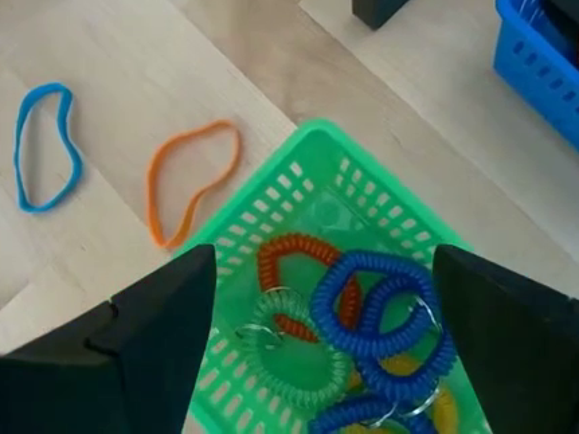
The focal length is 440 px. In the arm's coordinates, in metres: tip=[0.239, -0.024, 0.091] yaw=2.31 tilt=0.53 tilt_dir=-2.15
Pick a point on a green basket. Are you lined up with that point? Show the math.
Green basket: pixel (312, 172)
Spot straight below the gripper: (341, 262)
Error right in the image ≈ -0.012 m
Error up in the image ≈ 0.040 m
Image right, in the arm's axes = (cos(yaw), sin(yaw)) = (cos(2.31), sin(2.31)) = (-0.674, 0.739)
Image up, in the arm's axes = (-sin(yaw), cos(yaw)) = (-0.739, -0.674)
Move = error right * image right + error up * image up = -0.012 * (-0.674, 0.739) + 0.040 * (-0.739, -0.674) = (-0.021, -0.036) m
New position = tip + move = (0.239, -0.024) + (-0.021, -0.036) = (0.218, -0.060) m
Length of the move = sqrt((-0.021)^2 + (-0.036)^2) = 0.042 m
Lined up (within 0.02 m)? 0.042 >= 0.02, so no
